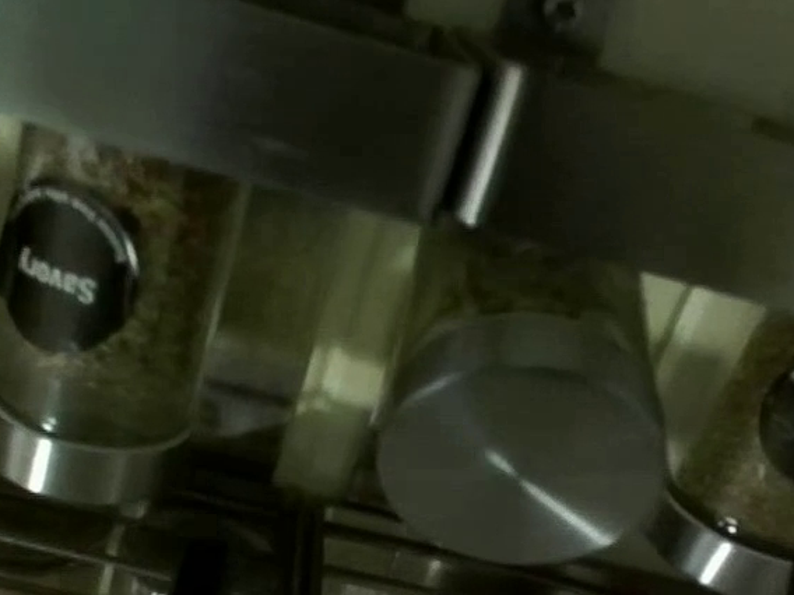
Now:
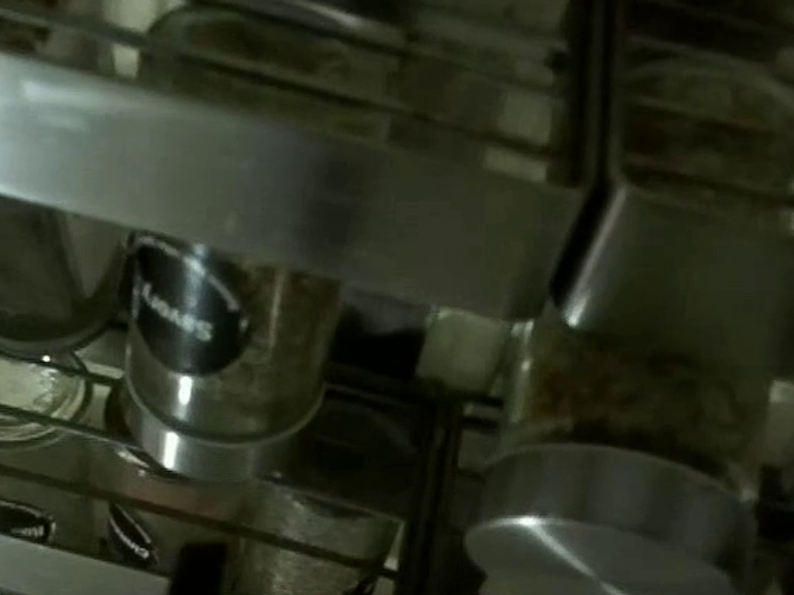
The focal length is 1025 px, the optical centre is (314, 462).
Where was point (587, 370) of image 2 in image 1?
[485, 273]
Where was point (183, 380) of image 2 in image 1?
[57, 364]
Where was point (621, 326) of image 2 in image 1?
[513, 213]
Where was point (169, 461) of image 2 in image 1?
[35, 480]
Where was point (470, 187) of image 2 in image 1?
[371, 62]
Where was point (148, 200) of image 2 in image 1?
[50, 87]
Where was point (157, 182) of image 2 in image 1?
[61, 64]
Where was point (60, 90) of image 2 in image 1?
out of view
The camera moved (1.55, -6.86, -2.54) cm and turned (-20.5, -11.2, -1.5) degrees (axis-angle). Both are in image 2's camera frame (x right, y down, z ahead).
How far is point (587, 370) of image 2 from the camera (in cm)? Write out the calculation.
In image 1: (485, 273)
Lens distortion: small
Corrected for the turn = (485, 273) rotated by (20.5, 11.2, 1.5) degrees = (758, -171)
Shift in y = -171 - 370 = -541 px
Pixels from centre = -171 - 462 = -633 px
Depth = (focal length * move down - pixels from centre * move ahead) / shift = (1025 * (-6.86) - (-633) * (-2.54)) / (-541) = (-7031.5 - 1607.82) / (-541) = -8639.32 / (-541) = 16.0 cm
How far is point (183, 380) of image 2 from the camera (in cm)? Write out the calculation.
In image 1: (57, 364)
Lens distortion: small
Corrected for the turn = (57, 364) rotated by (20.5, 11.2, 1.5) degrees = (257, -33)
Shift in y = -33 - 380 = -413 px
Pixels from centre = -33 - 462 = -495 px
Depth = (focal length * move down - pixels from centre * move ahead) / shift = (1025 * (-6.86) - (-495) * (-2.54)) / (-413) = (-7031.5 - 1257.3) / (-413) = -8288.8 / (-413) = 20.1 cm
